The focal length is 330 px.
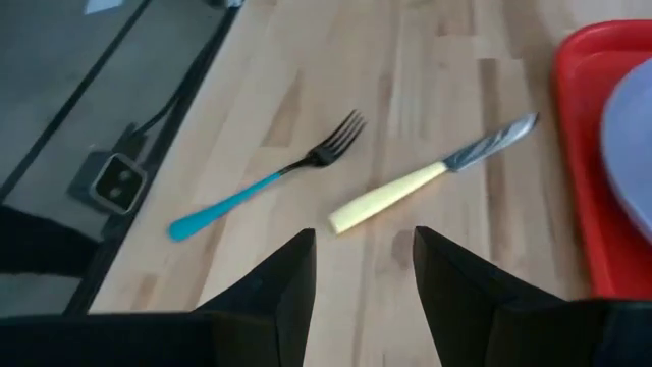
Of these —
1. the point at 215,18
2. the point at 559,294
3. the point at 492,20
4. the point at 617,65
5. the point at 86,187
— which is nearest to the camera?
the point at 559,294

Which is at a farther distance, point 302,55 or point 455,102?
point 302,55

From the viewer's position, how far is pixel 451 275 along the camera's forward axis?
2.96 inches

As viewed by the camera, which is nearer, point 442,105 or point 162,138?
point 442,105

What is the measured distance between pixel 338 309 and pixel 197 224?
14.8 centimetres

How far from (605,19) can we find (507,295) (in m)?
0.45

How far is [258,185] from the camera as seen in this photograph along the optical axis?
12.03 inches

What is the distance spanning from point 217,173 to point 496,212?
0.26m

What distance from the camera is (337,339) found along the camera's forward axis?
0.23 m

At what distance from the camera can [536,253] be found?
24.6 cm

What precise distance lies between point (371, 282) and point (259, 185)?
0.438ft

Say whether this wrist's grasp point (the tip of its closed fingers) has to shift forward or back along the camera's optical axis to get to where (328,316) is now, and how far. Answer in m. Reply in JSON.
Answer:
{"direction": "forward", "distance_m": 0.134}

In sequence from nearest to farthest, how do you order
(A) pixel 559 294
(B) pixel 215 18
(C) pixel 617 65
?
1. (A) pixel 559 294
2. (C) pixel 617 65
3. (B) pixel 215 18

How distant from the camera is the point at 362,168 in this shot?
0.31 m

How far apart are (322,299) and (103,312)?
19.2 centimetres

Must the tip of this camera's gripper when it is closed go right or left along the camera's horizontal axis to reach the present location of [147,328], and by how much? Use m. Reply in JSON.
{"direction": "left", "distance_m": 0.030}

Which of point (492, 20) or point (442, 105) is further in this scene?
point (492, 20)

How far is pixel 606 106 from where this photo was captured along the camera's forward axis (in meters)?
0.26

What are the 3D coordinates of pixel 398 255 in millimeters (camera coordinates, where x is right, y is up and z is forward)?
(53, -55, 260)

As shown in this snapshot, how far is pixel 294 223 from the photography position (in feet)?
0.94

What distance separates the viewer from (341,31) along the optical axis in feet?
1.37

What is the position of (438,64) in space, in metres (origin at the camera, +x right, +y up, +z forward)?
(0.117, 0.133, 0.362)

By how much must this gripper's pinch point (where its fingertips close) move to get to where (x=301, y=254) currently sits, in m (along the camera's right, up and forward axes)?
(-0.018, 0.001, -0.027)

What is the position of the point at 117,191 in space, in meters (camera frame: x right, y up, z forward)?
(-0.191, -0.005, 0.292)

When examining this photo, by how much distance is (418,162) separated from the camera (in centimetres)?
30.2

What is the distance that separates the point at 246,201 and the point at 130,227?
0.368 ft

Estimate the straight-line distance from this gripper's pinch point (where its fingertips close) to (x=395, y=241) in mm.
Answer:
164
